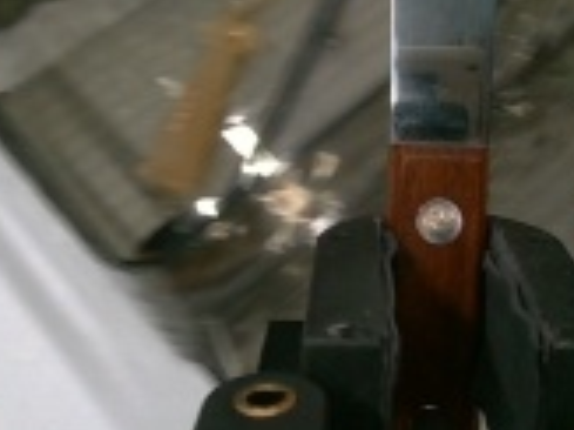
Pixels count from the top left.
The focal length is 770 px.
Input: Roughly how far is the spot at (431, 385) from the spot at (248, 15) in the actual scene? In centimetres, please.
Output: 26.4 cm
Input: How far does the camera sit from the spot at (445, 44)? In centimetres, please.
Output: 8.8 cm
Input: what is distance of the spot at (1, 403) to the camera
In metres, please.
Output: 0.257 m
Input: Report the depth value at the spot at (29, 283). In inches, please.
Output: 11.0 in
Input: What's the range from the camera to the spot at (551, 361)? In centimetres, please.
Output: 6.8 cm
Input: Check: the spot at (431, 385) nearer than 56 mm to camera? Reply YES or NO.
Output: NO
